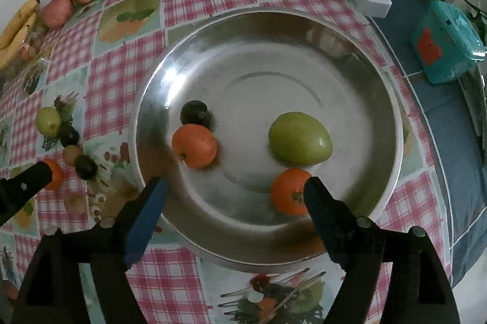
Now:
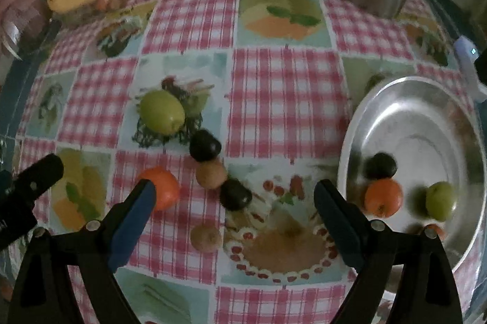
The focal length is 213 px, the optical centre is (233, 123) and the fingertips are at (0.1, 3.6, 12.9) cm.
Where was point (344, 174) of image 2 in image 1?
[134, 129]
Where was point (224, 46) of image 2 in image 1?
[86, 60]
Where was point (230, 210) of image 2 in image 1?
[84, 179]
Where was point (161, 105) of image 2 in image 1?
[43, 116]
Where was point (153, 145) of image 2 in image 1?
[51, 147]
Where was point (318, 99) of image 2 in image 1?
[142, 75]
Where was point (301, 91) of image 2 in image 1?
[129, 75]
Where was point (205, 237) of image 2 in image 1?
[78, 206]
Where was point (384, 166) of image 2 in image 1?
[191, 113]
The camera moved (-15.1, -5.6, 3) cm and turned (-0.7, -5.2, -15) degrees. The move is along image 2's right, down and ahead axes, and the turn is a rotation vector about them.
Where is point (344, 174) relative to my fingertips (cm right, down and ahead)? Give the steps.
Same point in image 1: (134, 129)
Lens distortion: too large to triangulate
Depth ≈ 14.2 cm
Right of the camera ≈ 8.4 cm
Down from the camera ≈ 3.8 cm
From the fingertips = (right, down, depth) - fingertips = (8.4, 3.8, 14.2) - (0.1, 3.6, 12.9) = (8.3, 0.2, 1.3) cm
If I closed now, would that point be between the fingertips? no
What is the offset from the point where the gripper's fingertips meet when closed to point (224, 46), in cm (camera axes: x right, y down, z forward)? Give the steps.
Same point in image 1: (86, 60)
Lens distortion: too large to triangulate
Depth ≈ 23.3 cm
Right of the camera ≈ -1.1 cm
Down from the camera ≈ -8.9 cm
From the fingertips = (right, down, depth) - fingertips = (-1.1, -8.9, 23.3) - (0.1, 3.6, 12.9) = (-1.2, -12.5, 10.4) cm
If I closed now, would that point be between the fingertips? no
